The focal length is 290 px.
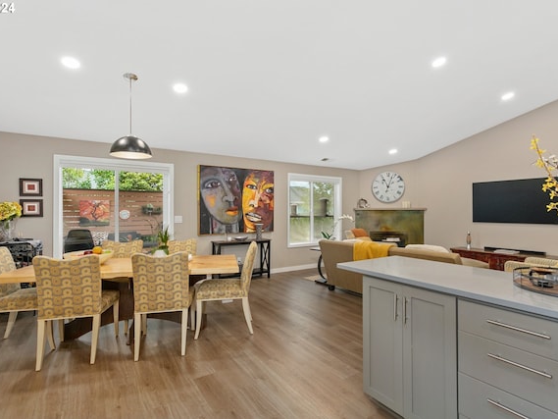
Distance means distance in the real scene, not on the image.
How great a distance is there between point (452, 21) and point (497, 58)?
1090 millimetres

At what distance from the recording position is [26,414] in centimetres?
194

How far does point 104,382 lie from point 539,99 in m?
6.49

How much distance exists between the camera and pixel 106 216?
475 centimetres

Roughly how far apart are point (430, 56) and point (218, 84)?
2.36 m

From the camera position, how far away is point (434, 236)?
616 centimetres

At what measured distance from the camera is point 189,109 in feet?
12.8

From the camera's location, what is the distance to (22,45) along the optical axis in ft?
8.42

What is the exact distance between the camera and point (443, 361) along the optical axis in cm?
156

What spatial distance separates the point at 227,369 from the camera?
2464mm

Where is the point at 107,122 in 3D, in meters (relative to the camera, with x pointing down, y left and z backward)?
(-1.20, 2.36, -4.03)

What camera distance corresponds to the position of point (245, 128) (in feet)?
15.2

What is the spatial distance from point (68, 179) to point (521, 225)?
7.40m

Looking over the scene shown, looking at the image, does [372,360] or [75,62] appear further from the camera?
[75,62]

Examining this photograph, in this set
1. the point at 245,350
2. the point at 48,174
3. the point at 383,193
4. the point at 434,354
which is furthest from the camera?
the point at 383,193

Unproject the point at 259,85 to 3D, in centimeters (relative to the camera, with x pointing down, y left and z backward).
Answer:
(-148, 23, -348)

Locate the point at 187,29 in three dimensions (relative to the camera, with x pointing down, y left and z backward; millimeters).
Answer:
(-1533, 778, -2487)

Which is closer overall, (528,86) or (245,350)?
(245,350)

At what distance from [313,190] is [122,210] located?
13.4 feet

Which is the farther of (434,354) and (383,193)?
(383,193)

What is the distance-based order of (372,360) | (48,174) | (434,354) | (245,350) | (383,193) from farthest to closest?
(383,193) → (48,174) → (245,350) → (372,360) → (434,354)

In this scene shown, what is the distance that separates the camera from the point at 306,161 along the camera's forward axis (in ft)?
21.2

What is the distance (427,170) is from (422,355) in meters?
5.55
